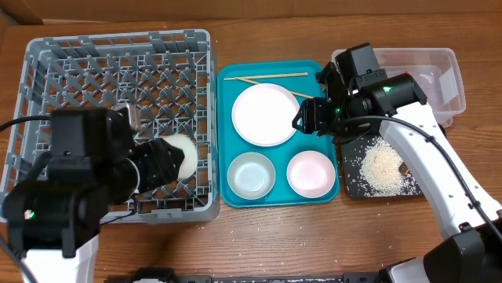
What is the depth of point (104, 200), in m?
0.40
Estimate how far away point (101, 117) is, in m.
0.42
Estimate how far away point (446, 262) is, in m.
0.43
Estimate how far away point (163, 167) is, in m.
0.53
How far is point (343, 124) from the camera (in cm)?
64.4
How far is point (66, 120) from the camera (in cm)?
39.6
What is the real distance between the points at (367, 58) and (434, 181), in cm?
22.6
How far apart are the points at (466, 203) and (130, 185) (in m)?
0.42
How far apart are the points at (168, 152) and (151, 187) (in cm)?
7.6
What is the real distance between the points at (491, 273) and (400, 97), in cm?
24.7
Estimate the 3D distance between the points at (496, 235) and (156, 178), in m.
0.45
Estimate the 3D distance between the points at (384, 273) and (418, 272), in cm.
14.3
